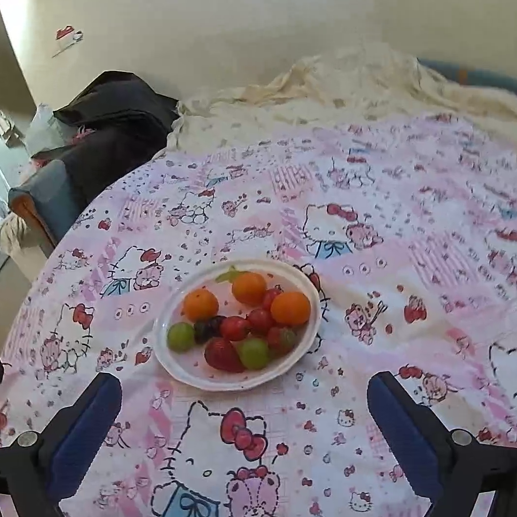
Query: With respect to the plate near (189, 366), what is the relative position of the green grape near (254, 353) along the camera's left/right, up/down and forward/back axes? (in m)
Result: Right 0.073 meters, then up 0.022 meters, then back 0.026 meters.
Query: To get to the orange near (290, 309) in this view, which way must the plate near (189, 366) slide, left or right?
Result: Right.
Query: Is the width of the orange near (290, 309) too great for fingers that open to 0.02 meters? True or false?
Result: True.
